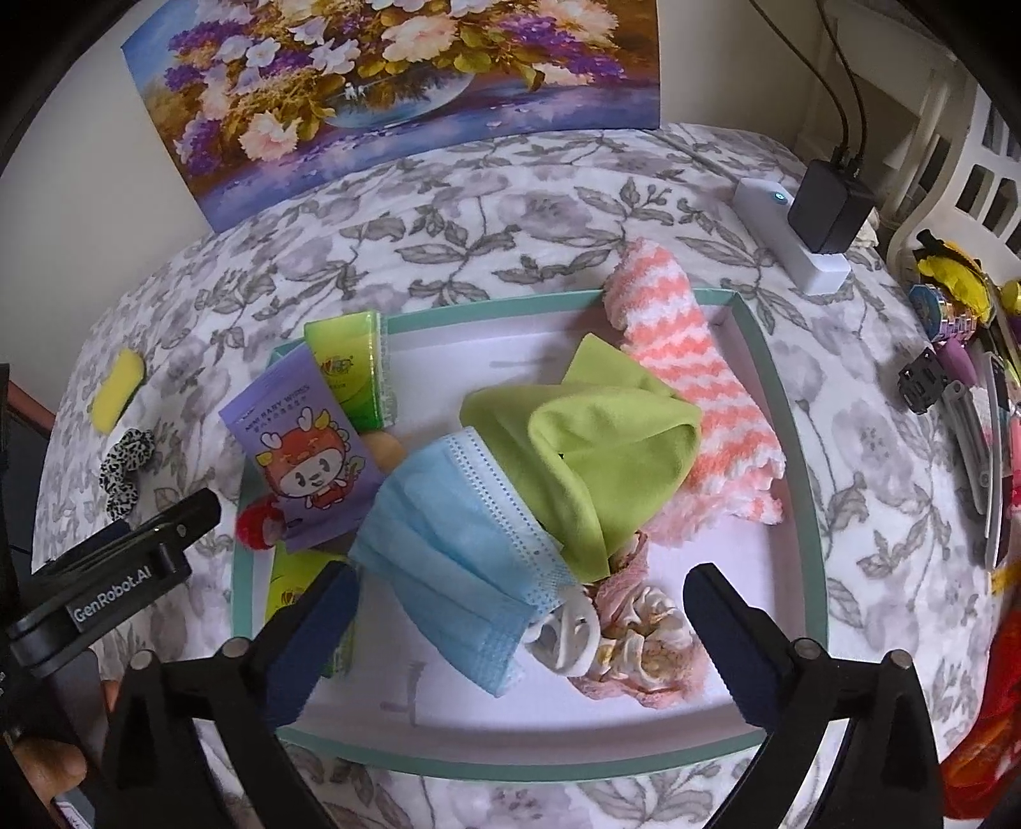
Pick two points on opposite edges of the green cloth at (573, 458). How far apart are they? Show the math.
Physical size ≈ 7.7 cm
Endpoints: (522, 497), (669, 387)
Size in pixels = √((669 - 522)² + (497 - 387)²) = 184 px
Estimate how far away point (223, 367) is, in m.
0.261
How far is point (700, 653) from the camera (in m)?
0.114
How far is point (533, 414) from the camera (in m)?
0.126
